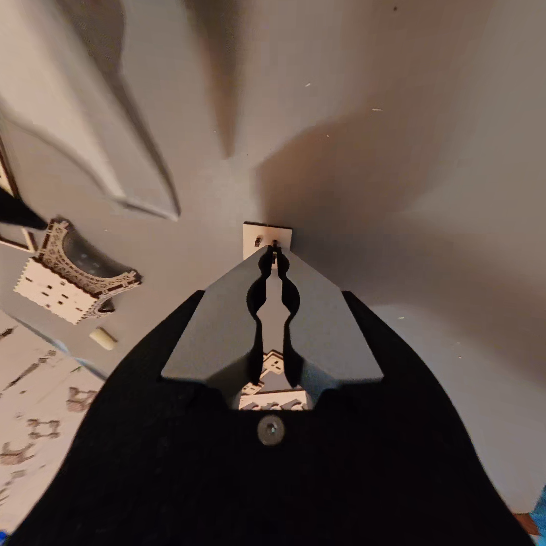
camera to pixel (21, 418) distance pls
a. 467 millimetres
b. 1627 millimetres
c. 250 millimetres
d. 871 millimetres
c
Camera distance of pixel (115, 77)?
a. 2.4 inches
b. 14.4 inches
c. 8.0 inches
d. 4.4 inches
d
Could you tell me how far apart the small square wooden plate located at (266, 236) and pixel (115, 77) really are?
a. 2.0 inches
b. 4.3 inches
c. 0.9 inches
b
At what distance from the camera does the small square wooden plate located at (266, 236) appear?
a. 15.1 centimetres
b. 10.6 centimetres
a
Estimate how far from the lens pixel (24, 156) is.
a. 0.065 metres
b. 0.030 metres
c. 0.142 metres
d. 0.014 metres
c
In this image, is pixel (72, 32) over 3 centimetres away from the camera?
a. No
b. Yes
b
